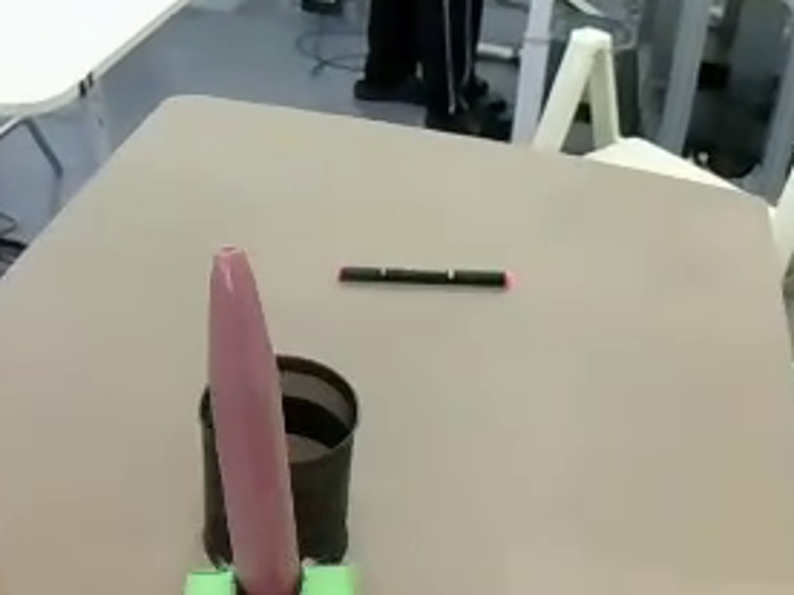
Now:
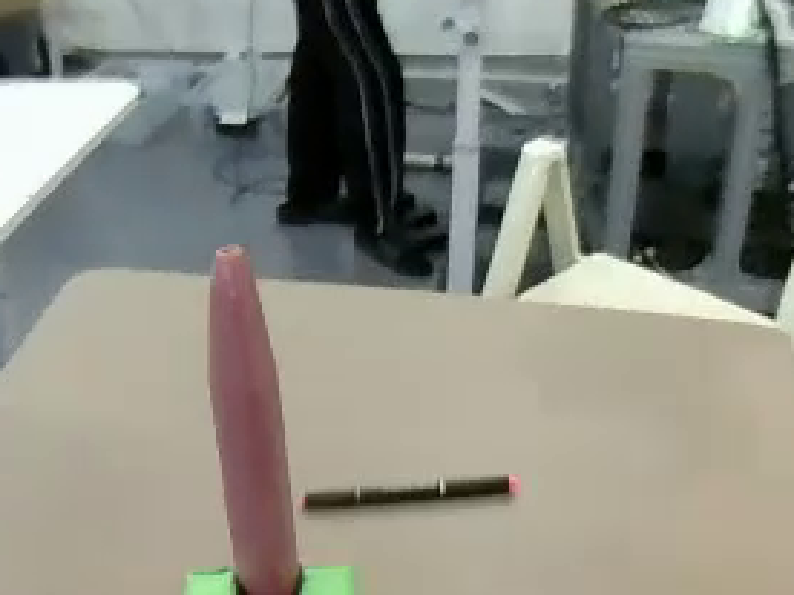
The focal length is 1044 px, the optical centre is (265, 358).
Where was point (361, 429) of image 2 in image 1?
[393, 232]
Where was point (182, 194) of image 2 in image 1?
[265, 62]
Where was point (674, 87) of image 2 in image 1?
[744, 8]
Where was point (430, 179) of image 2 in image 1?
[503, 69]
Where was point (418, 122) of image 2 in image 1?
[497, 14]
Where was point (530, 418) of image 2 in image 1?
[533, 238]
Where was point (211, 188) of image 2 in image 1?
[293, 59]
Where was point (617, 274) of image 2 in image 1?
[645, 153]
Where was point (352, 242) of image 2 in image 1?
[423, 121]
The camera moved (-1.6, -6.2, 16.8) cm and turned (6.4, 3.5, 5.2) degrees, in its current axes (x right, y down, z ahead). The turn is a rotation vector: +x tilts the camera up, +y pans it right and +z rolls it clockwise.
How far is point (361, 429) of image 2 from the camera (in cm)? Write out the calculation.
Same point in image 1: (393, 232)
Lens distortion: small
Without the rotation = (393, 232) rotated by (-6.4, -3.5, -5.2) degrees = (321, 341)
Shift in y = 341 - 429 = -88 px
Pixels from centre = 341 - 358 = -17 px
Depth = (focal length * move down - pixels from centre * move ahead) / shift = (1044 * (-6.2) - (-17) * 16.8) / (-88) = (-6472.8 - (-285.6)) / (-88) = -6187.2 / (-88) = 70.3 cm
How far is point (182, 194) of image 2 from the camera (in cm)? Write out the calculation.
Same point in image 1: (265, 62)
Lens distortion: too large to triangulate
Depth by eye: about 324.7 cm
